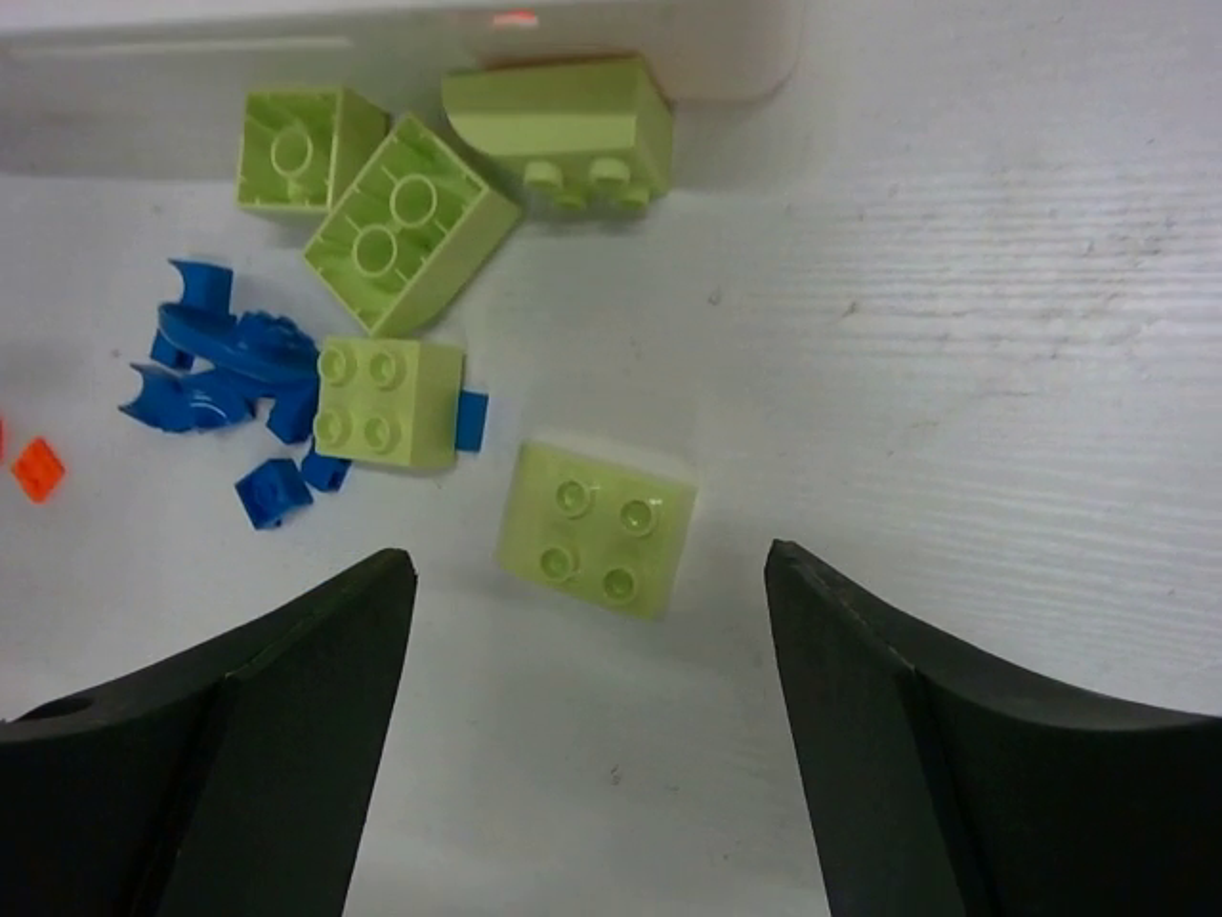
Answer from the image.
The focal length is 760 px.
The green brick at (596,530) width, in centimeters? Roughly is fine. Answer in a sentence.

From the image, the width of the green brick at (596,530) is estimated at 4cm.

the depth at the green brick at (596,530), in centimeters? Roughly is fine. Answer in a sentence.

The range from the camera to the green brick at (596,530) is 18cm.

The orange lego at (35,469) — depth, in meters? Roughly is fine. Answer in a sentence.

In this image, the depth of the orange lego at (35,469) is roughly 0.26m.

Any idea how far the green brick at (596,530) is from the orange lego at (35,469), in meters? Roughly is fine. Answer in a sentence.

A straight line from the green brick at (596,530) to the orange lego at (35,469) would be 0.21m long.

